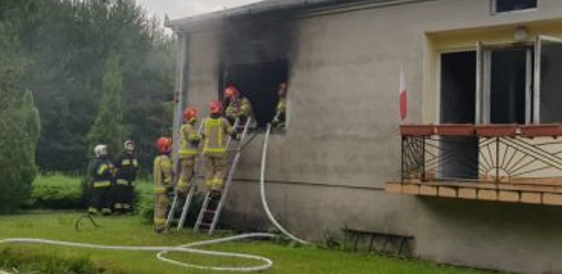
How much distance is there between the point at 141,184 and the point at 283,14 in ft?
45.4

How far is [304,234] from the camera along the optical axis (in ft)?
39.7

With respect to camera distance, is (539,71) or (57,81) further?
(57,81)

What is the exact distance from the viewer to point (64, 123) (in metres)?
36.1

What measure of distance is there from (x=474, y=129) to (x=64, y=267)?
5.38 m

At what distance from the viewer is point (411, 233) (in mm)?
10684

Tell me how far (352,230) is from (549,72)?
3.77 meters

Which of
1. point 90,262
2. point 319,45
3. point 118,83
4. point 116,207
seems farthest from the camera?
point 118,83

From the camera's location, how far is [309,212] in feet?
39.6

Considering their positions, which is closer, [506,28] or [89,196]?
[506,28]

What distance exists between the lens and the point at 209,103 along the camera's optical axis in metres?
14.1

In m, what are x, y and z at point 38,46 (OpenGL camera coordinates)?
(-11.87, 4.43, -37.26)

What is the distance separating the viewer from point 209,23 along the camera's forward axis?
1382 centimetres

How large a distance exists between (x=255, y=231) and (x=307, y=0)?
13.2 ft

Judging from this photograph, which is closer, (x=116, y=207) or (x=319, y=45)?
(x=319, y=45)

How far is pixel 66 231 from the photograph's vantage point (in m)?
12.4

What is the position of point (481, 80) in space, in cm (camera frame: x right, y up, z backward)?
(278, 78, -1019)

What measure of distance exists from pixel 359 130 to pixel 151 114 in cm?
2777

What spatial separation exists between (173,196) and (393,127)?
15.4 feet

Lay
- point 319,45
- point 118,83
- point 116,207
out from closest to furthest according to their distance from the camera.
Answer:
point 319,45 < point 116,207 < point 118,83

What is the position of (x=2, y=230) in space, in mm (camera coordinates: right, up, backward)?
(-4532, -1517, -12408)

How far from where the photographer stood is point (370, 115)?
37.0 feet

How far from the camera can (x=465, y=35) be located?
10.5 meters
